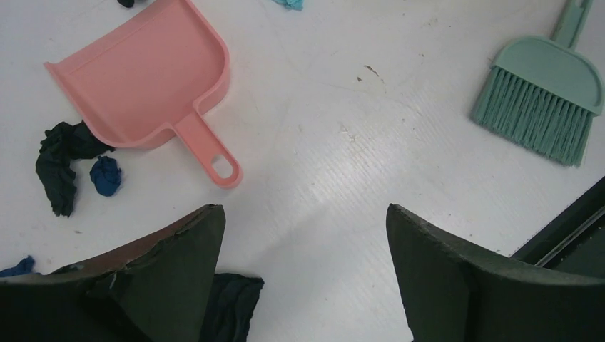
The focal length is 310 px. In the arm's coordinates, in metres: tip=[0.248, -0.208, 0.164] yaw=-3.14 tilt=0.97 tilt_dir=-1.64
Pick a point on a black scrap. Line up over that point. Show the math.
Black scrap: at (232, 307)
Where the gripper would land: (288, 208)
Gap right in the image ≈ -0.050 m
Gap up in the image ≈ -0.090 m
Image right, in the arm's axes = (cos(yaw), sin(yaw)) = (cos(-3.14), sin(-3.14)) = (-1.000, -0.002)
Image up, in the arm's axes = (-sin(yaw), cos(yaw)) = (0.002, -1.000)
Move = gap right × image right + gap up × image up = -0.050 × (-1.000, -0.002) + (-0.090) × (0.002, -1.000) = (0.050, 0.090) m
Target = tip + move = (0.248, -0.208) + (0.050, 0.090) = (0.298, -0.118) m
Distance to move = √(0.050² + 0.090²) = 0.103 m
Lined up to begin with (within 0.02 m)? 0.103 ≥ 0.02, so no
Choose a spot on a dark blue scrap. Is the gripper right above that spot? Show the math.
Dark blue scrap: at (105, 176)
Where the gripper would land: (288, 208)
Gap right in the image ≈ -0.167 m
Gap up in the image ≈ 0.027 m
Image right, in the arm's axes = (cos(yaw), sin(yaw)) = (cos(-3.14), sin(-3.14)) = (-1.000, -0.002)
Image up, in the arm's axes = (-sin(yaw), cos(yaw)) = (0.002, -1.000)
Move = gap right × image right + gap up × image up = -0.167 × (-1.000, -0.002) + 0.027 × (0.002, -1.000) = (0.167, -0.027) m
Target = tip + move = (0.248, -0.208) + (0.167, -0.027) = (0.415, -0.235) m
Distance to move = √(0.167² + (-0.027)²) = 0.169 m
Lined up (within 0.02 m)? 0.169 ≥ 0.02, so no
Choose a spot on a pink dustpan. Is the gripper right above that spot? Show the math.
Pink dustpan: at (143, 78)
Where the gripper would land: (288, 208)
Gap right in the image ≈ -0.146 m
Gap up in the image ≈ 0.127 m
Image right, in the arm's axes = (cos(yaw), sin(yaw)) = (cos(-3.14), sin(-3.14)) = (-1.000, -0.002)
Image up, in the arm's axes = (-sin(yaw), cos(yaw)) = (0.002, -1.000)
Move = gap right × image right + gap up × image up = -0.146 × (-1.000, -0.002) + 0.127 × (0.002, -1.000) = (0.146, -0.127) m
Target = tip + move = (0.248, -0.208) + (0.146, -0.127) = (0.394, -0.335) m
Distance to move = √(0.146² + (-0.127)²) = 0.194 m
Lined up (within 0.02 m)? 0.194 ≥ 0.02, so no
